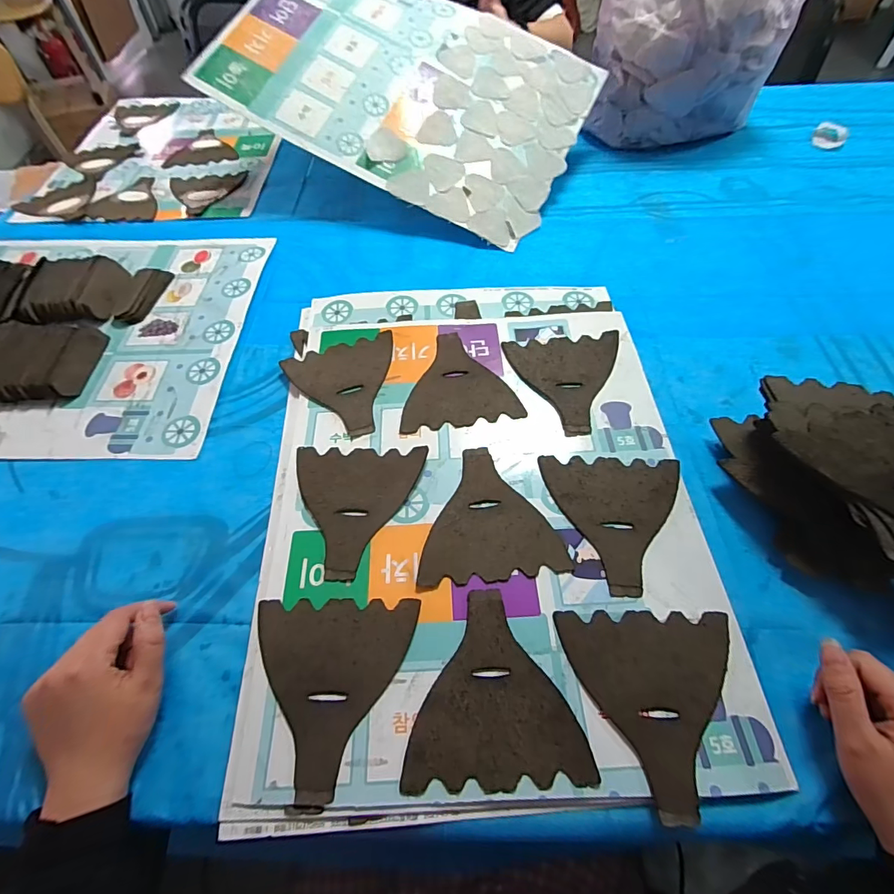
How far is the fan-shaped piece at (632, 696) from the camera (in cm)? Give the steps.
Endpoints: (670, 612), (670, 825)
Actual size: about 15.8 cm
Apparent size = 825 - 612 = 213 px
Focal length: about 440 px
Distance from the camera = focal length * actual size / apparent size = 440 * 15.8 / 213 = 32.6 cm
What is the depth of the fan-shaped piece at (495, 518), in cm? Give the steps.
Endpoints: (419, 565), (574, 566)
Actual size: about 14.4 cm
Apparent size = sqrt((574 - 419)^2 + (566 - 565)^2) = 155 px
Distance from the camera = focal length * actual size / apparent size = 440 * 14.4 / 155 = 40.9 cm
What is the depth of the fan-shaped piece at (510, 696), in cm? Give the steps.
Endpoints: (496, 589), (496, 793)
Actual size: about 15.5 cm
Apparent size = 793 - 589 = 204 px
Distance from the camera = focal length * actual size / apparent size = 440 * 15.5 / 204 = 33.4 cm
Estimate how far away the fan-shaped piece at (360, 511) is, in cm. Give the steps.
Endpoints: (336, 448), (336, 581)
Actual size: about 12.6 cm
Apparent size = 581 - 448 = 133 px
Distance from the camera = focal length * actual size / apparent size = 440 * 12.6 / 133 = 41.7 cm
